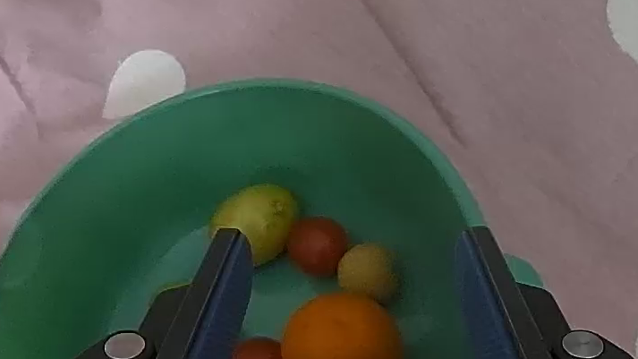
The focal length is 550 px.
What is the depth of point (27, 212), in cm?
21.3
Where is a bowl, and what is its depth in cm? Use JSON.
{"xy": [114, 230], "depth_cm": 24.8}
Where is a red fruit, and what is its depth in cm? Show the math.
Pixel: (318, 243)
Opposite edges: (303, 270), (329, 218)
Apparent size = √((329 − 303)² + (270 − 218)²) = 58 px
Actual size ≈ 2.7 cm
Distance from the camera = focal length × actual size / apparent size = 550 × 2.7 / 58 = 25.6 cm
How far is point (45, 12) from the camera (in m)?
0.358
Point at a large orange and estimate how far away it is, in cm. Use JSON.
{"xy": [343, 352], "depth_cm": 18.3}
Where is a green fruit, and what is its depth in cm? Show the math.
Pixel: (263, 210)
Opposite edges: (230, 197), (286, 238)
Apparent size = √((286 − 230)² + (238 − 197)²) = 69 px
Actual size ≈ 3.2 cm
Distance from the camera = focal length × actual size / apparent size = 550 × 3.2 / 69 = 25.5 cm
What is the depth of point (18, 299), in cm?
20.0
